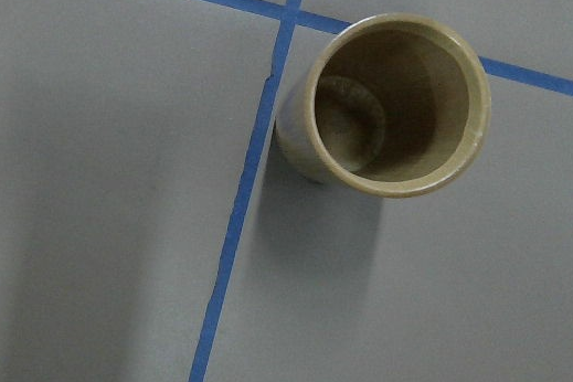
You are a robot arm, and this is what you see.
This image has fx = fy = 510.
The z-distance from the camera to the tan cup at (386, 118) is 34.2cm.
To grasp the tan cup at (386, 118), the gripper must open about 8.2cm.
